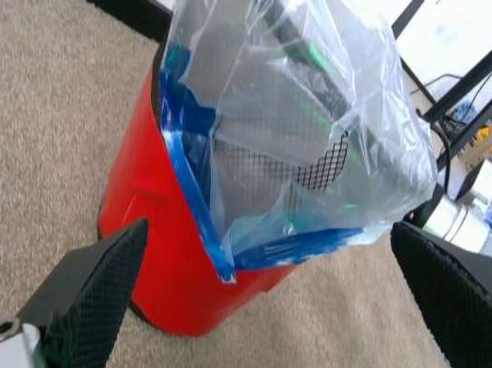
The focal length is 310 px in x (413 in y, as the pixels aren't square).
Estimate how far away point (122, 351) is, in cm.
29.6
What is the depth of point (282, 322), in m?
0.456
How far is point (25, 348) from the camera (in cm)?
6.6
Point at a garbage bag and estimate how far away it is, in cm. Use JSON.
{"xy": [297, 140], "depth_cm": 15.6}
